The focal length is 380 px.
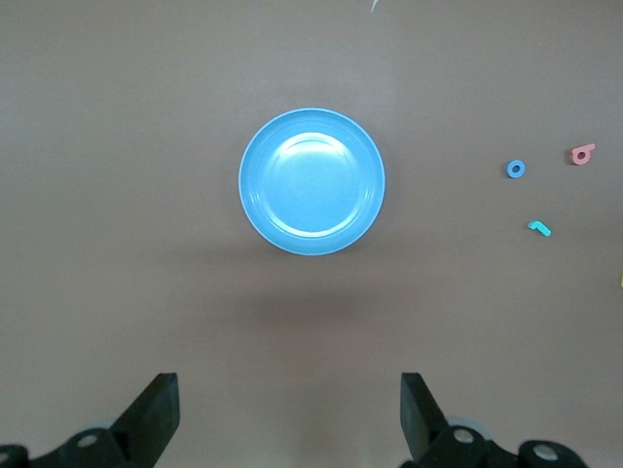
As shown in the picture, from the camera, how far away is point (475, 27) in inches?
19.68

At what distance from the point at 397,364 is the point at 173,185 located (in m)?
0.430

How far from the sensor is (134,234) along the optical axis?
1.777ft

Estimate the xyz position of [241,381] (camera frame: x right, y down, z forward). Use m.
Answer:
(-0.114, 0.225, 0.590)

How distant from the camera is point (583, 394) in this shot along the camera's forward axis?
0.608 m

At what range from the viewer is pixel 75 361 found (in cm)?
57.7

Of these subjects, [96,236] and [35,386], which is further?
[35,386]

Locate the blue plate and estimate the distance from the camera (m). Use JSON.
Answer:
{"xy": [311, 181], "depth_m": 0.528}

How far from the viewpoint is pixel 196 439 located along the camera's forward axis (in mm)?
608

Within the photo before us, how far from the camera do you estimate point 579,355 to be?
595 millimetres

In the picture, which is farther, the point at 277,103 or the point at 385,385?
the point at 385,385

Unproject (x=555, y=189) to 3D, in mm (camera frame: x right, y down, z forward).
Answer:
(350, -71, 544)

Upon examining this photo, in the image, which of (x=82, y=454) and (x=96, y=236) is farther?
(x=96, y=236)

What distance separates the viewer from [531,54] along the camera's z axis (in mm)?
508

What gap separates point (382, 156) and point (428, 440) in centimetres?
45.4

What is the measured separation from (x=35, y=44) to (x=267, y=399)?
1.955 feet

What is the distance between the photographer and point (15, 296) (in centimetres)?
55.6

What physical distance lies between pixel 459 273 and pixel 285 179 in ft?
0.962
